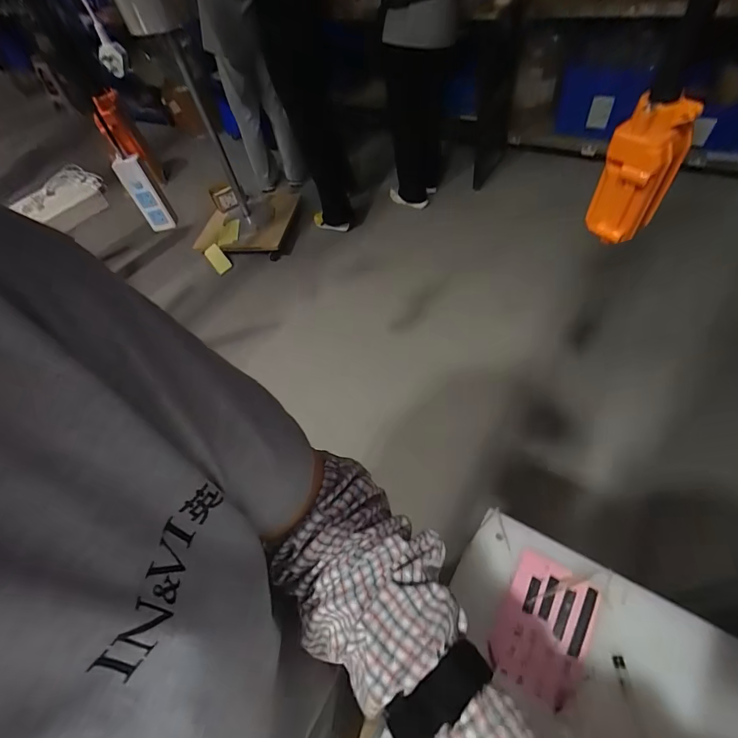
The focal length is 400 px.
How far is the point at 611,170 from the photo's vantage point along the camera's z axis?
358 mm

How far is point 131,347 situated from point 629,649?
408mm

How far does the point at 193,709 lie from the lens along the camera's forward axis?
164 mm

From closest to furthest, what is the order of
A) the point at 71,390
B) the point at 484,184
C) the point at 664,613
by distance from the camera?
the point at 71,390, the point at 664,613, the point at 484,184

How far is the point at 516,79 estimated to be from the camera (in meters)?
1.75

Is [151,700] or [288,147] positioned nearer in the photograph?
[151,700]

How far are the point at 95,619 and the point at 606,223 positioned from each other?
47.8cm

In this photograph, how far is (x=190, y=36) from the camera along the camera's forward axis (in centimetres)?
200.4

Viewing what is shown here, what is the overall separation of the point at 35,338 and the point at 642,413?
156.2cm

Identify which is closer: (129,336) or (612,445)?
(129,336)

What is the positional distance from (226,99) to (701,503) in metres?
2.76

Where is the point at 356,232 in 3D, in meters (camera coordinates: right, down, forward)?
(-0.072, -0.808, 2.352)

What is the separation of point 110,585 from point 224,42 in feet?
8.02

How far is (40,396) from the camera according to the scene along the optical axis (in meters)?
0.14

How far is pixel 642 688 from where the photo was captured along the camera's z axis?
0.30 metres

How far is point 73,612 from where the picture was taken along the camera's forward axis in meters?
0.14

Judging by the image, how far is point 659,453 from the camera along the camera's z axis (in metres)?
1.30

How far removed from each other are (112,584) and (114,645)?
2.2 centimetres

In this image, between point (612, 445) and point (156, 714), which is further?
point (612, 445)

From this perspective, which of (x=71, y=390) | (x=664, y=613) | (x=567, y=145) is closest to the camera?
(x=71, y=390)

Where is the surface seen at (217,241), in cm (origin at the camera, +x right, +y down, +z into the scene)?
(-75.7, -63.8, 198.8)

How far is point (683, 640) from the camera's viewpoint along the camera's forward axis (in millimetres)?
308

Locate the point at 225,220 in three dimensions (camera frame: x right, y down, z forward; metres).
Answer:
(-0.721, -0.748, 1.997)
